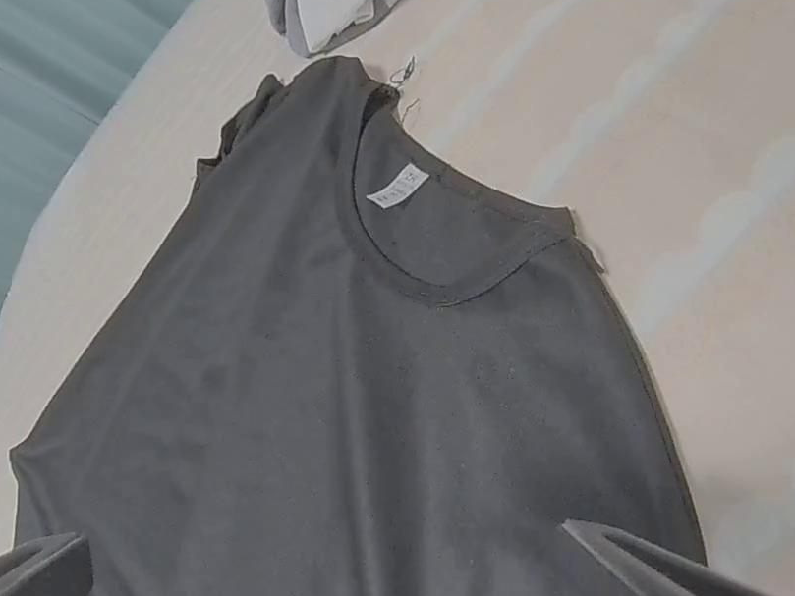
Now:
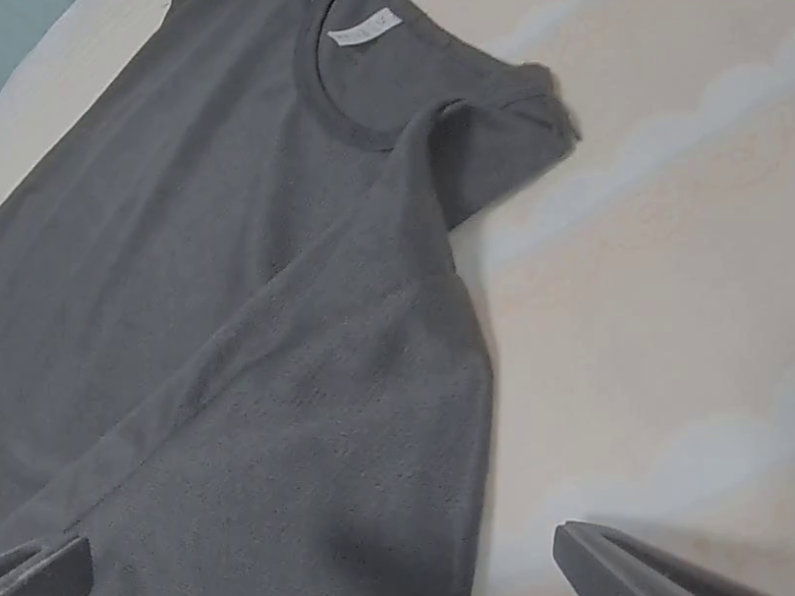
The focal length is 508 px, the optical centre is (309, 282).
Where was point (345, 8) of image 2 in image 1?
[370, 165]
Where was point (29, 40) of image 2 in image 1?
[39, 197]
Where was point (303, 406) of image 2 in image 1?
[437, 541]
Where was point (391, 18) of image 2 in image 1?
[418, 173]
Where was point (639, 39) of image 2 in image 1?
[639, 176]
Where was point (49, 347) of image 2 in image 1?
[165, 517]
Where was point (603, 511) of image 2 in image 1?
hidden
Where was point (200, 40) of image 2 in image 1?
[235, 207]
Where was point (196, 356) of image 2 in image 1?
[325, 513]
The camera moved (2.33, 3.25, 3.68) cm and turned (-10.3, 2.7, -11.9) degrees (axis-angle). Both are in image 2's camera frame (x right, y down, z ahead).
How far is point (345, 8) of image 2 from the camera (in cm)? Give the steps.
In image 1: (370, 165)
Lens distortion: too large to triangulate
Depth by eye ≈ 24.9 cm
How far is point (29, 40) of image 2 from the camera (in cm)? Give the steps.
In image 1: (39, 197)
Lens distortion: too large to triangulate
Depth by eye ≈ 163.9 cm
